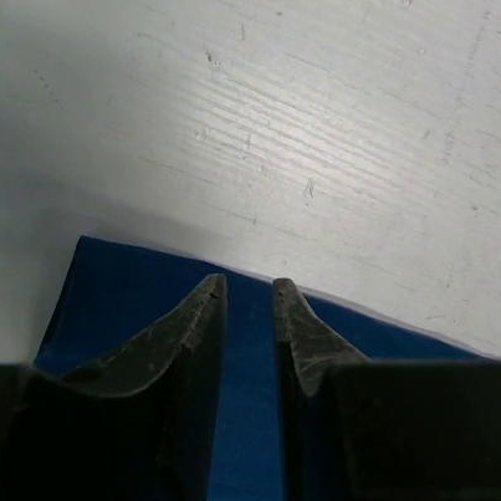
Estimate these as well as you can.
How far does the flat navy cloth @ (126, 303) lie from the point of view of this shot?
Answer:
7.6 inches
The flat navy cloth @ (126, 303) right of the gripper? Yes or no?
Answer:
No
